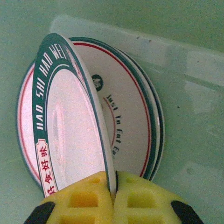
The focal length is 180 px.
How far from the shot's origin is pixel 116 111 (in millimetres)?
172

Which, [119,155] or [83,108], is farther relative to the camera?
[119,155]

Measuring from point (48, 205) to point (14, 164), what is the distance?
219mm

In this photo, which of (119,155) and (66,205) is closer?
(66,205)

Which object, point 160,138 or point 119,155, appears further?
point 119,155

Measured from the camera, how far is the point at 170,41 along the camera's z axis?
6.50 inches

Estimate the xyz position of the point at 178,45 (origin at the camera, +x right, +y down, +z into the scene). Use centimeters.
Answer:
(5.9, -5.8, 16.2)

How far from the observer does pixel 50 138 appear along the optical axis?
0.644ft

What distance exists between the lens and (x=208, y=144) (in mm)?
155

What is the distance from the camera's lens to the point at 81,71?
89 millimetres

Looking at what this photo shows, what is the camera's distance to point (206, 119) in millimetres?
154

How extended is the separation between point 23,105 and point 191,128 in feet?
0.622

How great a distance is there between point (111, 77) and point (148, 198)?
0.388 ft

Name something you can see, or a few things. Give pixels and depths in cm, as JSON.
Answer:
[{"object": "tilted plate", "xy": [69, 135], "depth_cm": 16.7}]

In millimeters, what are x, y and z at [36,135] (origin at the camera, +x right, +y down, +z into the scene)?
(-87, 27, 210)

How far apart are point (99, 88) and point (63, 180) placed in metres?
0.101

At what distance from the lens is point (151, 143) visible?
0.155 meters

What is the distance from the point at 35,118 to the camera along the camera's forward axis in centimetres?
20.8
